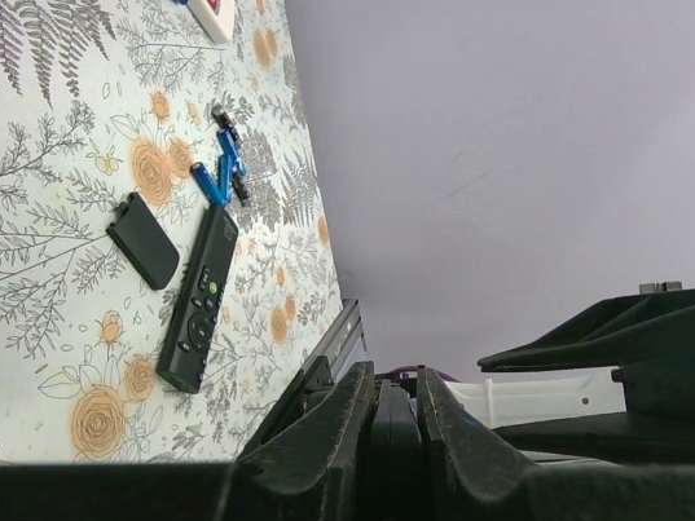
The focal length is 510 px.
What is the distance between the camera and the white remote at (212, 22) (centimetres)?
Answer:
It's about 42.7 centimetres away.
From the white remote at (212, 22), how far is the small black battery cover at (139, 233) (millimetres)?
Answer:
Roughly 222 millimetres.
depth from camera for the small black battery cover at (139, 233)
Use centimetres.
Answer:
Maybe 32.3 centimetres.
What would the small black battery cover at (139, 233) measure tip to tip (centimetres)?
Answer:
around 5.6 centimetres
